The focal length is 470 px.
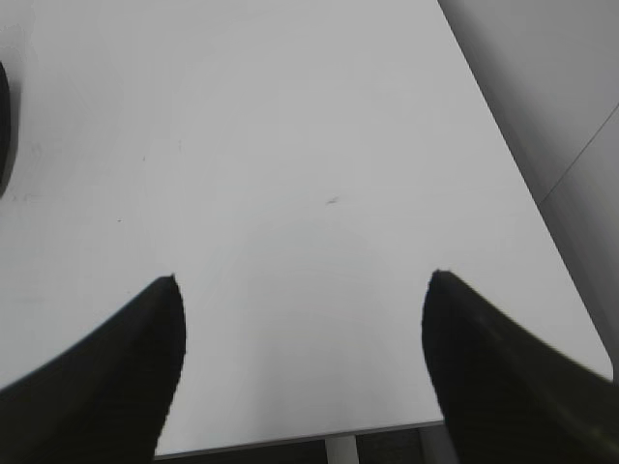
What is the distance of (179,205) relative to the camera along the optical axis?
0.389m

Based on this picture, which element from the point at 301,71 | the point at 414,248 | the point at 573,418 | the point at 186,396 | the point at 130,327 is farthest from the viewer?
the point at 301,71

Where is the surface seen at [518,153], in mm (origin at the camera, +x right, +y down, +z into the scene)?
(212, -63, 490)

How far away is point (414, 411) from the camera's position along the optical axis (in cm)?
31.1

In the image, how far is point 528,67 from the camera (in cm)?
46.1

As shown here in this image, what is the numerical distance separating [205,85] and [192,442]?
0.318 metres

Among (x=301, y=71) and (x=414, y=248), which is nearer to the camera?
(x=414, y=248)

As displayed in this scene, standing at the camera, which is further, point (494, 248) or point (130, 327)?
point (494, 248)

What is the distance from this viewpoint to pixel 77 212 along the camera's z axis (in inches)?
15.07

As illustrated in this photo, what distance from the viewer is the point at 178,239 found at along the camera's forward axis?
372 mm

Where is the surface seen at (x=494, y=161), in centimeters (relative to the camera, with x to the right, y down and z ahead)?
(16.3, -4.7, 42.6)

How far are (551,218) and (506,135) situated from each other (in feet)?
0.353

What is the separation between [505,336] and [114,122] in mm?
422

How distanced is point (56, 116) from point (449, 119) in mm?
364

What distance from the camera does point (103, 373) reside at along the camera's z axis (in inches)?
3.02

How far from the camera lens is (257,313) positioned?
34.1 cm

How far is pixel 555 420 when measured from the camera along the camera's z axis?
65 mm
